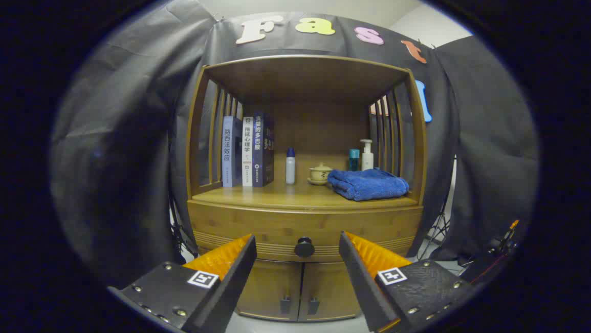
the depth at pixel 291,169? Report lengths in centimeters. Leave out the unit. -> 56.4
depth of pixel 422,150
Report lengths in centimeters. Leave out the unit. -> 29.3
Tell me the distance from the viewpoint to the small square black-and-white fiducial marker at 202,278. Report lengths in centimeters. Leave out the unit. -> 6.0
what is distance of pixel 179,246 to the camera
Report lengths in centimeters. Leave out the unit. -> 59.8
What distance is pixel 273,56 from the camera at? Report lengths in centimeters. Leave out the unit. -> 31.0
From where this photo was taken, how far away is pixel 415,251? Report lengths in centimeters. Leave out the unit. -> 72.4
